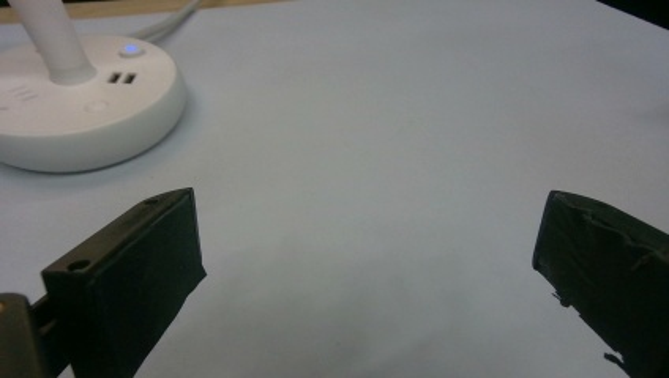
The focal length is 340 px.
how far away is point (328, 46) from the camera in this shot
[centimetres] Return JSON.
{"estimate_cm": 33.0}
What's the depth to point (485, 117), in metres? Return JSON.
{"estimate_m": 0.277}
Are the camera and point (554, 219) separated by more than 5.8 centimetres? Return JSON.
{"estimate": true}
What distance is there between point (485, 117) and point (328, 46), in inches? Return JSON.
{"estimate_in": 6.3}
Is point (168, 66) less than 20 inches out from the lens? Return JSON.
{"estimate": true}
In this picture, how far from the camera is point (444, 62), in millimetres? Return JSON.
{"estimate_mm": 334}
